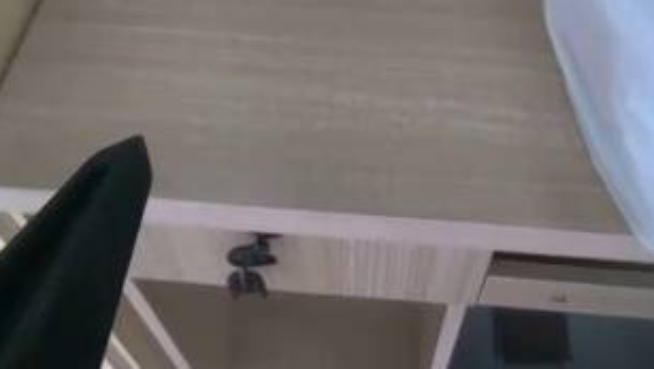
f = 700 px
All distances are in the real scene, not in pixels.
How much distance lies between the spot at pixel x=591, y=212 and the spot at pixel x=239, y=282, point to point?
roughly 22.2 cm
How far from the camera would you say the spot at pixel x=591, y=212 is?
roughly 39.9 cm
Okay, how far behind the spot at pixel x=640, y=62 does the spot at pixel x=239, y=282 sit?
roughly 13.8 cm
